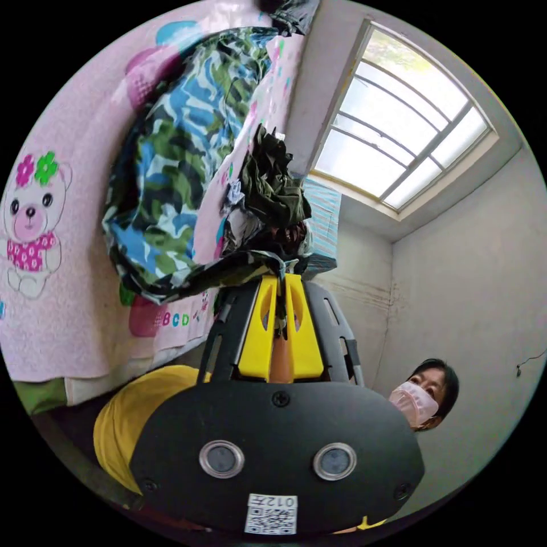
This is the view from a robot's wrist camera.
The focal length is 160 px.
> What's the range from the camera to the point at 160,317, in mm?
About 316 mm from the camera.
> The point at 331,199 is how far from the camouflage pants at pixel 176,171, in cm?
About 224.5 cm.
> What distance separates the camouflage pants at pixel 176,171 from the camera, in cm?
It's 21.1 cm away.
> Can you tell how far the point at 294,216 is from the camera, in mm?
Roughly 851 mm.
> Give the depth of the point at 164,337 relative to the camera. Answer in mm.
343 mm or so.
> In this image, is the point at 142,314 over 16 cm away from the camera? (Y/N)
Y
